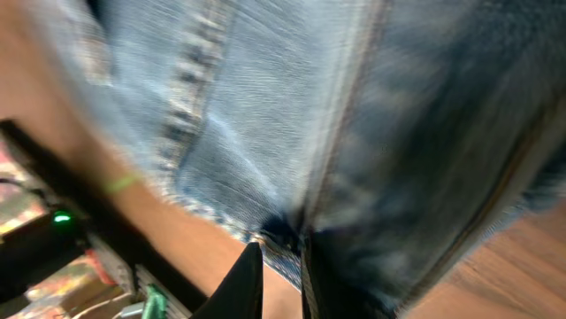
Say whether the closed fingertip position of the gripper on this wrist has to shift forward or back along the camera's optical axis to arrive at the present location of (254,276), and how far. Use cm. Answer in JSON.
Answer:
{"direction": "back", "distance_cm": 2.4}

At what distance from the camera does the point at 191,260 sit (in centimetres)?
25.6

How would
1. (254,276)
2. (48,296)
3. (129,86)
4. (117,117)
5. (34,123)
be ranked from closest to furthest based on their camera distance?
(254,276)
(129,86)
(117,117)
(48,296)
(34,123)

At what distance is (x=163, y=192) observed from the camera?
0.228 metres

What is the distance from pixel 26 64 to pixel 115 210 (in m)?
0.164

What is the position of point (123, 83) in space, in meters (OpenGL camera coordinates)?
(-0.106, 0.050, -0.193)

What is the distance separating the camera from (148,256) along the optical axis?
0.980ft

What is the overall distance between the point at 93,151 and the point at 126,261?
4.51 inches

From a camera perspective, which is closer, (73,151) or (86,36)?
(86,36)

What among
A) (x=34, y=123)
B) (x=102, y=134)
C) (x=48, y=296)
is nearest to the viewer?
(x=102, y=134)

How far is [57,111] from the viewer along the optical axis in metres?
0.279

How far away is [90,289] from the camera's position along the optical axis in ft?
1.069

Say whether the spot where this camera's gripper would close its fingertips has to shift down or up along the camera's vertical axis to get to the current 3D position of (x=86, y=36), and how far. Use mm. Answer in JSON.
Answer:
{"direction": "up", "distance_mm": 117}

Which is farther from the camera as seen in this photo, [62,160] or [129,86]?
[62,160]

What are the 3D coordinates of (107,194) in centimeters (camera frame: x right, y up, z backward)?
(-18.4, -3.9, -30.3)

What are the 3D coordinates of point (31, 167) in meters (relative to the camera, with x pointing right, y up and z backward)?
(-0.303, -0.012, -0.346)

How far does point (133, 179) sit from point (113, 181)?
4.3 centimetres

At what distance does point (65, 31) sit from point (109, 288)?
263 mm

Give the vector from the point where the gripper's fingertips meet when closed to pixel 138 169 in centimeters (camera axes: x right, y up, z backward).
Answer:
(-11.7, 2.5, -14.2)

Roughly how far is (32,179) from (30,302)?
0.147 m

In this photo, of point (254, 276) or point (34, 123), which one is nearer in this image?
point (254, 276)

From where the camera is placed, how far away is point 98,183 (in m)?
0.305

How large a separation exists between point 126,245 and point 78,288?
83mm

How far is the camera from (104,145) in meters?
0.253

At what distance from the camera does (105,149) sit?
0.256 metres

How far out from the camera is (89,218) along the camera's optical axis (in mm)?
310

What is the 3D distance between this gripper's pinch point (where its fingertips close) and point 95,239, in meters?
0.290
